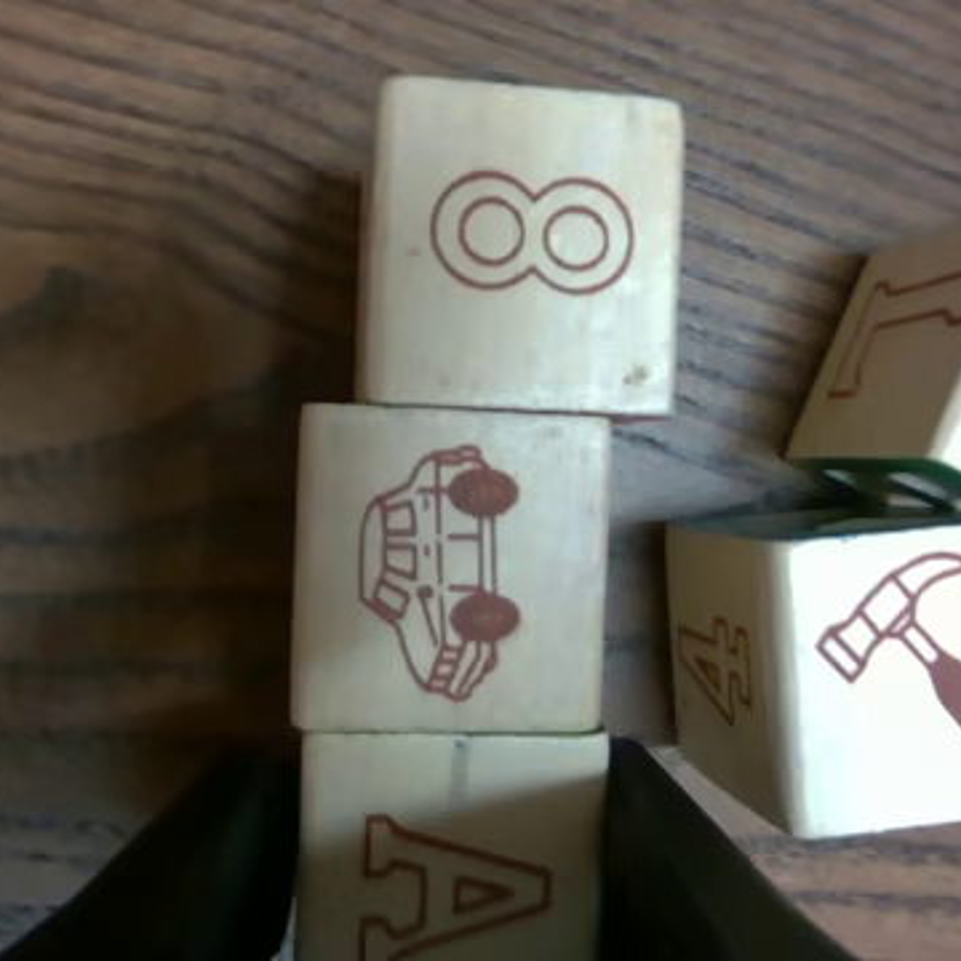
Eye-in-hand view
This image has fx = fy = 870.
Given the hammer cube at column 863, row 658, is the pale wooden cube at column 524, row 185 left or right of it in the image?
Left.
Where is the pale wooden cube at column 524, row 185 vertically in the frame compared to the hammer cube at column 863, row 658, up or down?
Up.
Does the pale wooden cube at column 524, row 185 have a width below 0.5 inches?
Nope.
